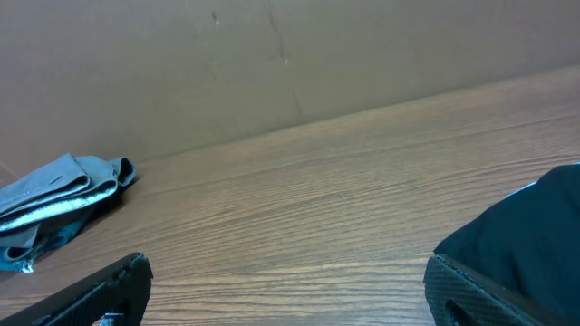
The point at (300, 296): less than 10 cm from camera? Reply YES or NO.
NO
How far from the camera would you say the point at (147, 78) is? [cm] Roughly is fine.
roughly 62 cm
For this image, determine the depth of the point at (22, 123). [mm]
roughly 706 mm
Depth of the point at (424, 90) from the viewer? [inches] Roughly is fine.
roughly 23 in
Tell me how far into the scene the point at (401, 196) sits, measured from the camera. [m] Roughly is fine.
roughly 0.36 m
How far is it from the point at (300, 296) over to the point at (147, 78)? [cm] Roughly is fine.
roughly 55 cm
